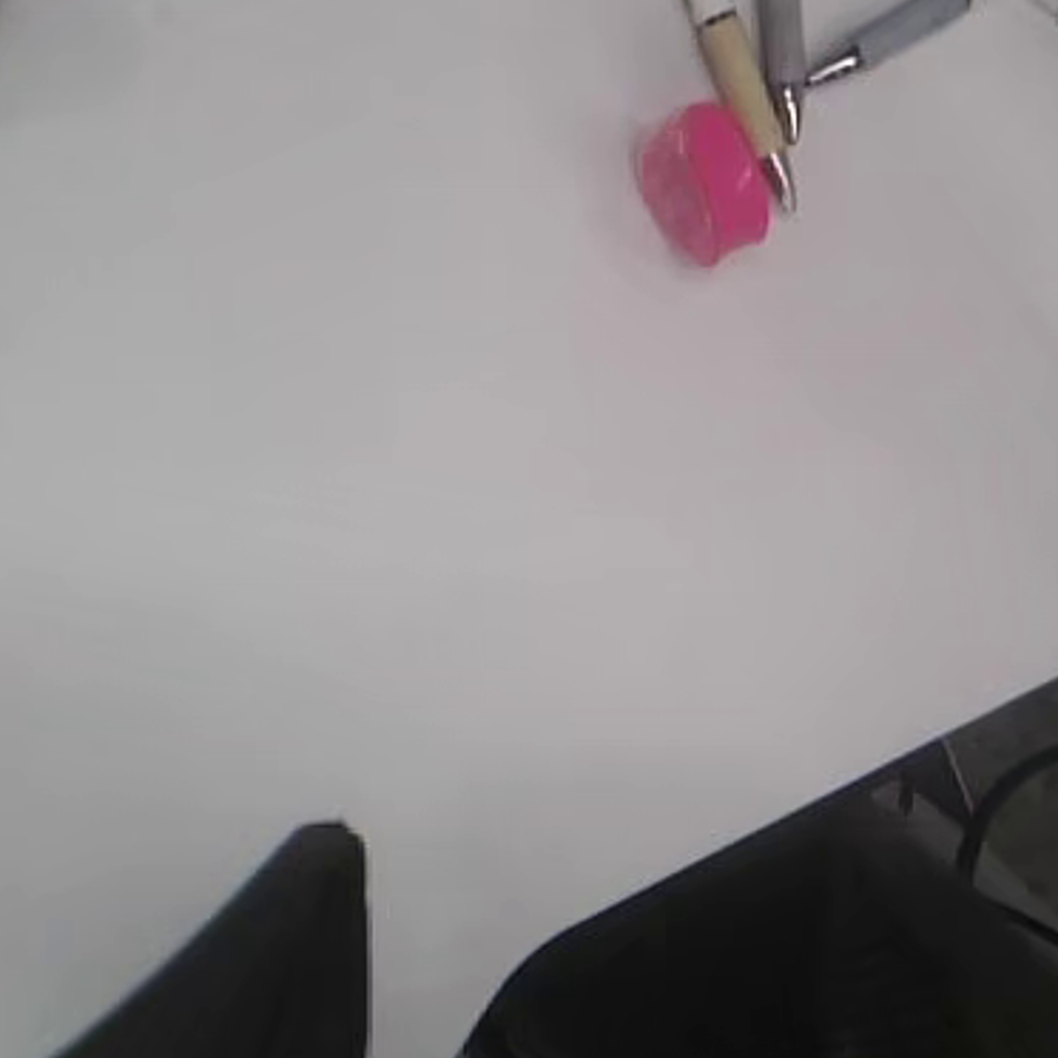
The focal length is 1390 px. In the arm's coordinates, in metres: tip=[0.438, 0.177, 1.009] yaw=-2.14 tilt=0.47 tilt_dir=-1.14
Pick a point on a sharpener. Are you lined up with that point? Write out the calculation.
Sharpener: at (701, 183)
Where the gripper would land: (341, 694)
Gap right in the image ≈ 0.086 m
Gap up in the image ≈ 0.130 m
Image right, in the arm's axes = (cos(yaw), sin(yaw)) = (cos(-2.14), sin(-2.14)) = (-0.539, -0.842)
Image up, in the arm's axes = (-sin(yaw), cos(yaw)) = (0.842, -0.539)
Move = gap right * image right + gap up * image up = 0.086 * (-0.539, -0.842) + 0.130 * (0.842, -0.539) = (0.063, -0.142) m
Goal = tip + move = (0.438, 0.177) + (0.063, -0.142) = (0.501, 0.035) m
Length of the move = sqrt(0.063^2 + (-0.142)^2) = 0.155 m
Lined up (within 0.02 m)? 0.155 >= 0.02, so no
